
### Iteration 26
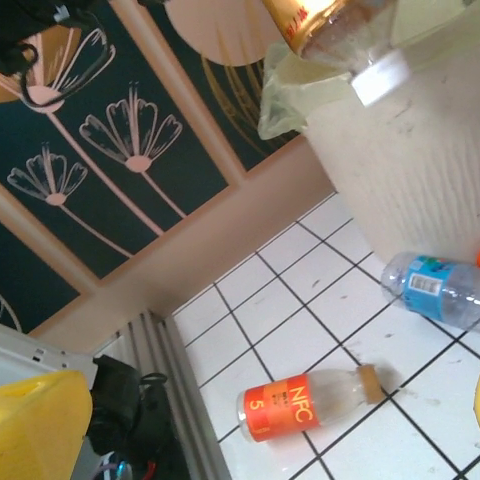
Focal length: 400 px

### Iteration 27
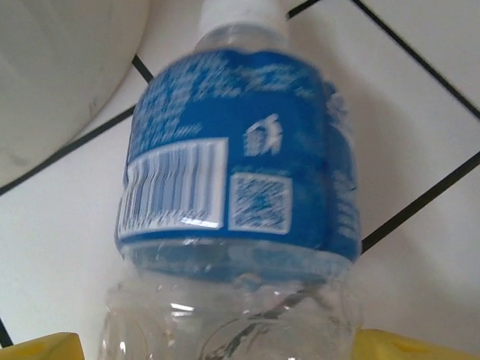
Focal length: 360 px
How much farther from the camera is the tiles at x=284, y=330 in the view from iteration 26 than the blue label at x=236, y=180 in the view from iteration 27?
51.0 cm.

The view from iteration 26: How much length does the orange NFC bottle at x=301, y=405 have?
15.8 cm.

